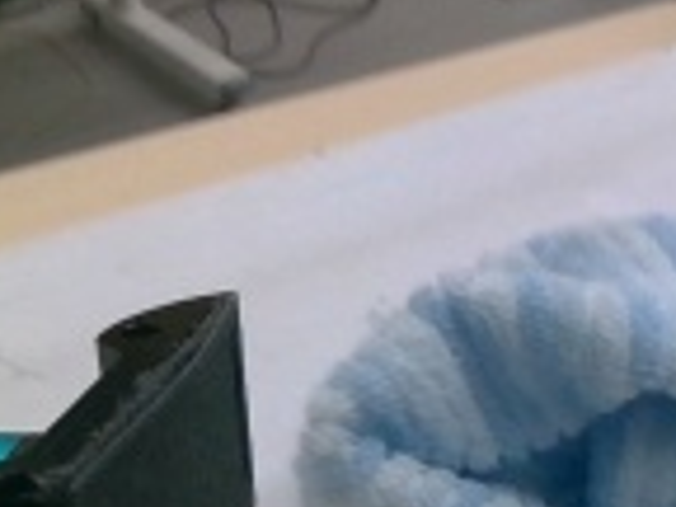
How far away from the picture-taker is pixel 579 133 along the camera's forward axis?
425 mm

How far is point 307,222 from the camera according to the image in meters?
0.368

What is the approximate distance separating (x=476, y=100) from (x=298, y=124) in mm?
82

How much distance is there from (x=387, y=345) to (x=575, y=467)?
4.4 centimetres

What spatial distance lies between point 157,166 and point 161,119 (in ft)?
4.693

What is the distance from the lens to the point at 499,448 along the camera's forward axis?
7.21 inches

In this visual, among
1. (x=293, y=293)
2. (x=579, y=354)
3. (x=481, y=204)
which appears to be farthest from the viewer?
(x=481, y=204)

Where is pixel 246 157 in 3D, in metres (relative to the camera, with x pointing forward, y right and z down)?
(0.426, -0.035, -0.038)

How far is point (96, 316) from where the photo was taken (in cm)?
32.6

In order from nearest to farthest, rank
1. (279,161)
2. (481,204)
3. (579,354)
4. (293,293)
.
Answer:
1. (579,354)
2. (293,293)
3. (481,204)
4. (279,161)

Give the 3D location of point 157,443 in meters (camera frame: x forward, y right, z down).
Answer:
(0.084, -0.014, 0.015)

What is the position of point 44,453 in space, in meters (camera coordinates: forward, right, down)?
(0.075, -0.020, 0.014)

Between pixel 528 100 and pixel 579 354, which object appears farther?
pixel 528 100

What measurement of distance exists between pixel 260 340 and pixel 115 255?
0.067m

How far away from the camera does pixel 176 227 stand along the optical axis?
0.366m

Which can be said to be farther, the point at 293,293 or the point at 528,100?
the point at 528,100

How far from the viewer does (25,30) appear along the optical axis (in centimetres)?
210.4

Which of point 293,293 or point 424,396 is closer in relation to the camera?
point 424,396

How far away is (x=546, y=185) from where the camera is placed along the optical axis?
0.389m

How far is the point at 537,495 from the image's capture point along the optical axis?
18.9 centimetres

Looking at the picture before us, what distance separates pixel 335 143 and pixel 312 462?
0.883 ft

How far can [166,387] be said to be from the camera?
86 mm

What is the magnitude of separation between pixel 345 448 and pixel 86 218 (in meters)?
0.236
